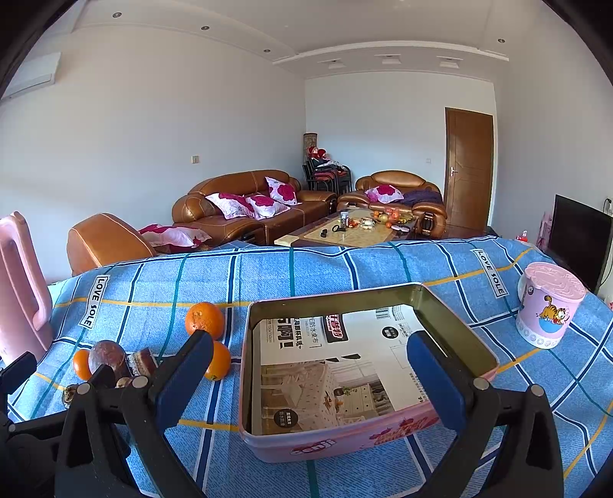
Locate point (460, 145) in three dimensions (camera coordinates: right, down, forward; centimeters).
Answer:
(262.3, -204.4, 307.7)

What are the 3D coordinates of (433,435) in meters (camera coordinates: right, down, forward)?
(0.098, 0.136, 0.129)

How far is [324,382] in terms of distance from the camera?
0.637ft

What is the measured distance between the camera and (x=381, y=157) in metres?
3.742

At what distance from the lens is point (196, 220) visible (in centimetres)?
207.8

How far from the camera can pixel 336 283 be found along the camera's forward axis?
293mm

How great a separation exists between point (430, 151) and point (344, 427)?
4.351 m

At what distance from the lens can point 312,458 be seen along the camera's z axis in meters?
0.125

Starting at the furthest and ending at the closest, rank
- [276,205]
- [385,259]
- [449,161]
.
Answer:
[449,161] > [276,205] > [385,259]

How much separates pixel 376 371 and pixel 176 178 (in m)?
2.663

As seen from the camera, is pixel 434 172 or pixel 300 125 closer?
pixel 434 172

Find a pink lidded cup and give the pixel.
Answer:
(546,305)

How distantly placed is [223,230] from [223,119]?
5.738ft

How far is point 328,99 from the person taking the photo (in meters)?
3.696

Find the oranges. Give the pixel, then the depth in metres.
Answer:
(204, 320), 0.230 metres

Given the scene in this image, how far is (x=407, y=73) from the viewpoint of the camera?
2.902m

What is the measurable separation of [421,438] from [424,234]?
3.138 m

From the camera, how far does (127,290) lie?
26.7 centimetres

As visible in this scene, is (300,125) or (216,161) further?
(300,125)

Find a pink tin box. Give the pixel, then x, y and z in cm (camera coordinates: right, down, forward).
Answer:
(356, 429), at (2.8, 9.8, 11.2)
